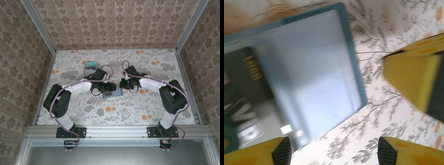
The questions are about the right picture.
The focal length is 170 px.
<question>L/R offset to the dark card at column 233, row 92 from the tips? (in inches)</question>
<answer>Looks like 2.4 inches to the left.</answer>
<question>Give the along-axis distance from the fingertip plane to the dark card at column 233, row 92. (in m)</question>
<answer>The dark card at column 233, row 92 is 0.018 metres ahead.</answer>
